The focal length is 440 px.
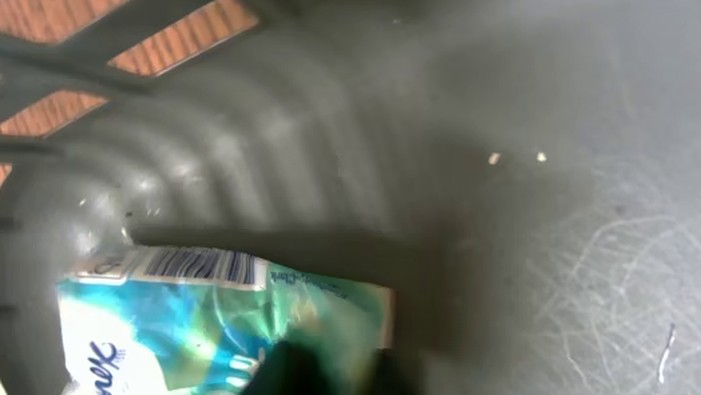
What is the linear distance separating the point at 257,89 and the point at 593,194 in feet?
0.238

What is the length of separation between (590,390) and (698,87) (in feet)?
0.211

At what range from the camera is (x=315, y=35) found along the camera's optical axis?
3.48 inches

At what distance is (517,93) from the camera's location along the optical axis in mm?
89

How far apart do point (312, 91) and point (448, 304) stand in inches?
2.19

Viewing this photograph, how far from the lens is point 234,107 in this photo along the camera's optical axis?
9.5cm

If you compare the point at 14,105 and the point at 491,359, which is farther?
the point at 491,359

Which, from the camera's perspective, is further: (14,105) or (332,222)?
(332,222)

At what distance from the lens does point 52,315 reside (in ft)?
0.375

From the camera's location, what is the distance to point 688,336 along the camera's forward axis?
89 millimetres

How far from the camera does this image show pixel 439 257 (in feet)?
0.315

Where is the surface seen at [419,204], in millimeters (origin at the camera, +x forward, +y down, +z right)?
(95, 1, 15)

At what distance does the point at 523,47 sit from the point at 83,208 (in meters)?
0.110

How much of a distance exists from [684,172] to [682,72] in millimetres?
19

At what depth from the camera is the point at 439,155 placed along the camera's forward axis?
0.306 ft

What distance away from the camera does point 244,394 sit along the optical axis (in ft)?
0.224

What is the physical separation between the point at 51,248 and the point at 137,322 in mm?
41

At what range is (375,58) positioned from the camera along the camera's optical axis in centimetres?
9.2

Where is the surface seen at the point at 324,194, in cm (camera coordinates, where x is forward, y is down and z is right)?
(9.9, -0.1, -0.6)

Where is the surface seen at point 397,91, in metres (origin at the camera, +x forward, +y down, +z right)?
(0.093, -0.022, 0.010)
